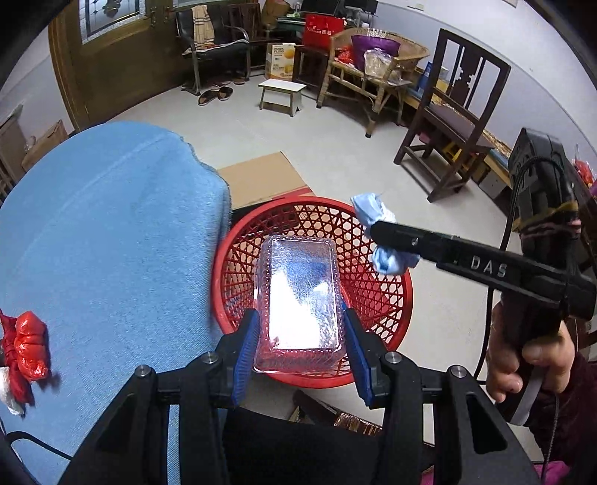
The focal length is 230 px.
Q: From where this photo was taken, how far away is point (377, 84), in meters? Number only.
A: 1.072
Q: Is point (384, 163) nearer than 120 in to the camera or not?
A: Yes
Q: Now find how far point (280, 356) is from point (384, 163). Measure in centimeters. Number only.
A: 140.4
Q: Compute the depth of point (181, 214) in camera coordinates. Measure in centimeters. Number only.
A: 21.7
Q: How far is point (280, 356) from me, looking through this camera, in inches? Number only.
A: 4.2
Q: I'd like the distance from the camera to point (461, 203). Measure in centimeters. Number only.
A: 119.5
